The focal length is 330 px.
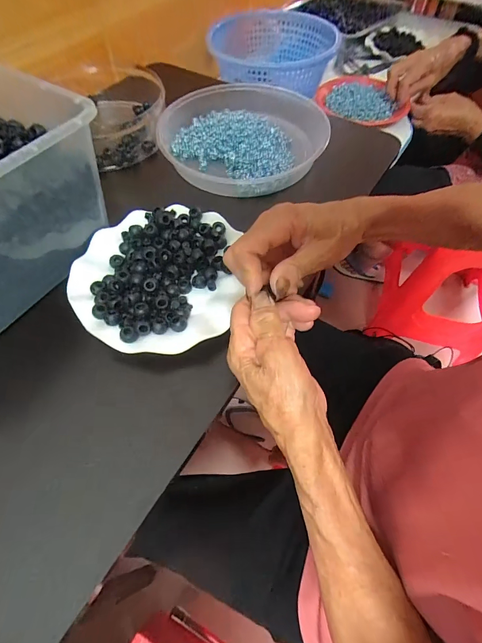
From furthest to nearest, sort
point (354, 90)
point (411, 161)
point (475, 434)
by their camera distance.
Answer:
point (411, 161)
point (354, 90)
point (475, 434)

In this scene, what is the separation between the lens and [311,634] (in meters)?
0.330

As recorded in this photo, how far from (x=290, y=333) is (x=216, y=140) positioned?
329 millimetres

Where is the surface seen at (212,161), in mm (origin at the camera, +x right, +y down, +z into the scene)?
(-40, -223, 460)

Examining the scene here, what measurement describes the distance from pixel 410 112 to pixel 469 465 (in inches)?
28.47

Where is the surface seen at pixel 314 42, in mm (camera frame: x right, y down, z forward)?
(158, -596, 702)

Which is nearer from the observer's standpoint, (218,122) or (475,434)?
(475,434)

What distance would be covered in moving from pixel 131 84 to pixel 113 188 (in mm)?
166

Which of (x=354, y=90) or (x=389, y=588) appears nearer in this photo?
(x=389, y=588)

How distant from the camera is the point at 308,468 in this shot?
0.228m

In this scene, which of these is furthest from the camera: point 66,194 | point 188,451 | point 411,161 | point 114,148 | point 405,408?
point 411,161

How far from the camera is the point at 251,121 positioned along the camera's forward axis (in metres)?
0.468

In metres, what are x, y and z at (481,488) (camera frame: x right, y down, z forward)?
(0.137, 0.095, 0.188)

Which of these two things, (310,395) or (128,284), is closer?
(310,395)

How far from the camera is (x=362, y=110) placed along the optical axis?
65.5 cm

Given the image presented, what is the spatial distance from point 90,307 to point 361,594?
31.4 centimetres

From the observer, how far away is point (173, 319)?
1.005 feet

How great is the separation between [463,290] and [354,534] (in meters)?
1.319

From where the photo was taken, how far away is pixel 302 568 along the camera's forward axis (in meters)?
0.347

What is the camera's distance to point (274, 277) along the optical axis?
0.834ft

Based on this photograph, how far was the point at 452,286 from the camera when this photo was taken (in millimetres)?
1261

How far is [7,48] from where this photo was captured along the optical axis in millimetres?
662

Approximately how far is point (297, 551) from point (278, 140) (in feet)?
1.708
